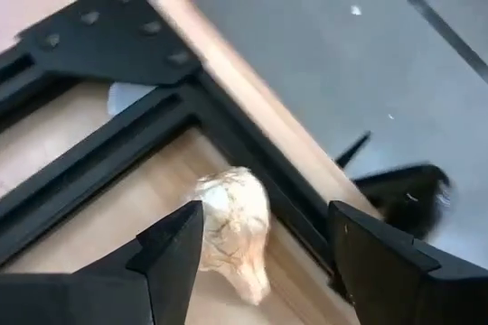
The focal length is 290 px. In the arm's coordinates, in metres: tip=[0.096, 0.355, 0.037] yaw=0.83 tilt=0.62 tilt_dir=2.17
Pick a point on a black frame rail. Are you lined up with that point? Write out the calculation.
Black frame rail: at (249, 154)
Spot straight below the gripper: (259, 219)
Gap right in the image ≈ -0.001 m
Gap up in the image ≈ 0.033 m
Image right, in the arm's axes = (cos(yaw), sin(yaw)) = (cos(0.83), sin(0.83)) = (0.675, 0.738)
Image up, in the arm's axes = (-sin(yaw), cos(yaw)) = (-0.738, 0.675)
Move = gap right × image right + gap up × image up = -0.001 × (0.675, 0.738) + 0.033 × (-0.738, 0.675) = (-0.025, 0.022) m
Goal = tip + move = (0.096, 0.355) + (-0.025, 0.022) = (0.071, 0.377) m
Length of the move = √((-0.025)² + 0.022²) = 0.033 m
Lined up (within 0.02 m)? 0.033 ≥ 0.02, so no
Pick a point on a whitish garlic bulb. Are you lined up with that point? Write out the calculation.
Whitish garlic bulb: at (233, 225)
Spot straight below the gripper: (259, 219)
Gap right in the image ≈ -0.011 m
Gap up in the image ≈ -0.002 m
Image right, in the arm's axes = (cos(yaw), sin(yaw)) = (cos(0.83), sin(0.83)) = (0.675, 0.738)
Image up, in the arm's axes = (-sin(yaw), cos(yaw)) = (-0.738, 0.675)
Move = gap right × image right + gap up × image up = -0.011 × (0.675, 0.738) + (-0.002) × (-0.738, 0.675) = (-0.006, -0.009) m
Goal = tip + move = (0.096, 0.355) + (-0.006, -0.009) = (0.090, 0.346) m
Length of the move = √((-0.006)² + (-0.009)²) = 0.011 m
Lined up (within 0.02 m)? 0.011 < 0.02, so yes
